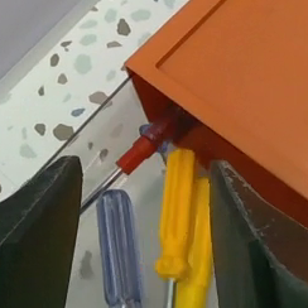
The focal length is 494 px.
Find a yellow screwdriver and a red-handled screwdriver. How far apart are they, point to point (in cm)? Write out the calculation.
Yellow screwdriver: pixel (182, 239), depth ≈ 24.4 cm
Red-handled screwdriver: pixel (144, 149), depth ≈ 27.7 cm
Difference in the image plane ≈ 4.5 cm
Depth difference = 27.7 - 24.4 = 3.3 cm
Distance = √(difference in the image plane² + depth difference²) = √(4.5² + 3.3²) = 5.6 cm
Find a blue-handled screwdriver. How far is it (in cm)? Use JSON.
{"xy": [119, 251], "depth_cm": 26.2}
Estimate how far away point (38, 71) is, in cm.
43.6
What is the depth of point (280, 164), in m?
0.210
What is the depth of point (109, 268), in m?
0.257
